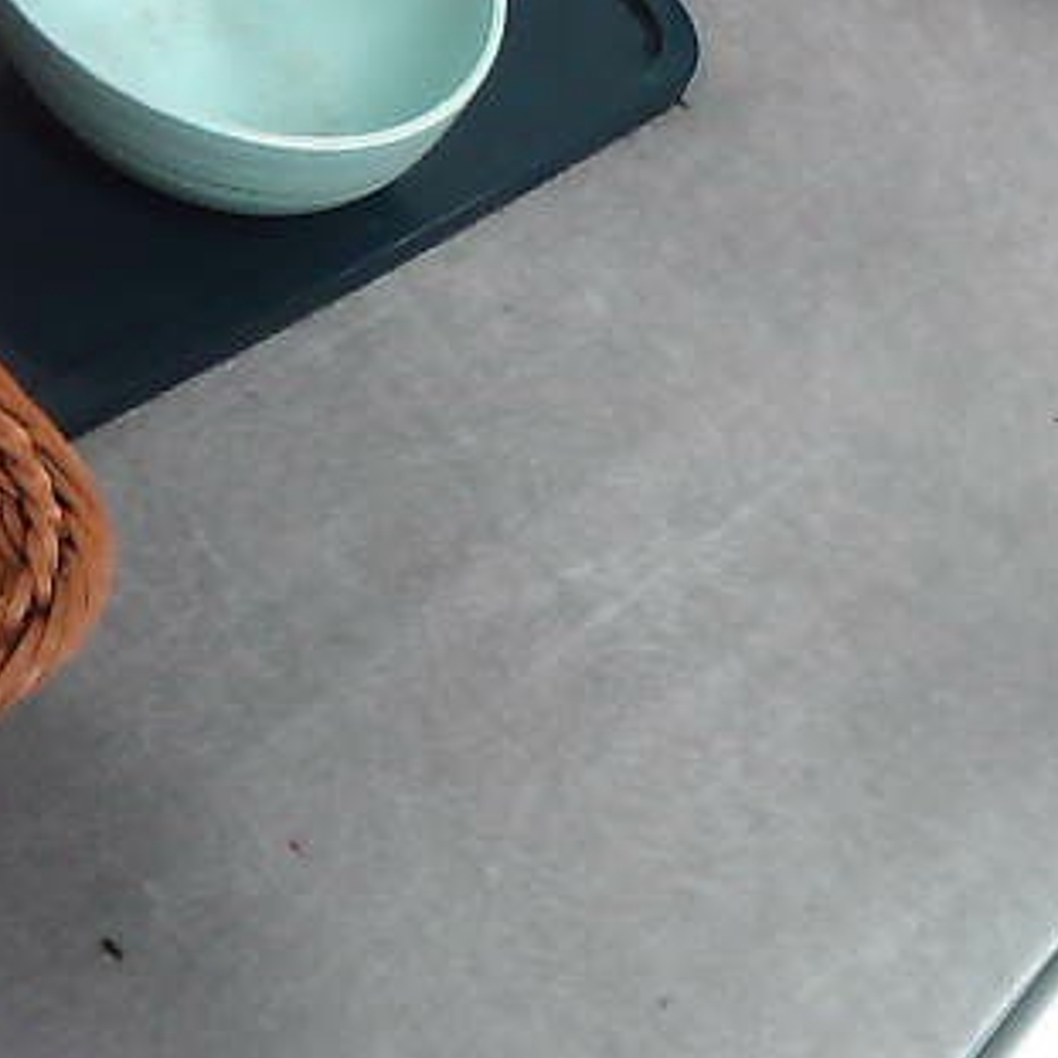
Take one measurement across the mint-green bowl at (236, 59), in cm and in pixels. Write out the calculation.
Real size ≈ 10.0 cm
Opposite edges: (28, 79), (484, 79)
Apparent size = 484 − 28 = 456 px
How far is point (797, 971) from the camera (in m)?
0.383
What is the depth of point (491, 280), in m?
0.417
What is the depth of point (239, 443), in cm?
37.0
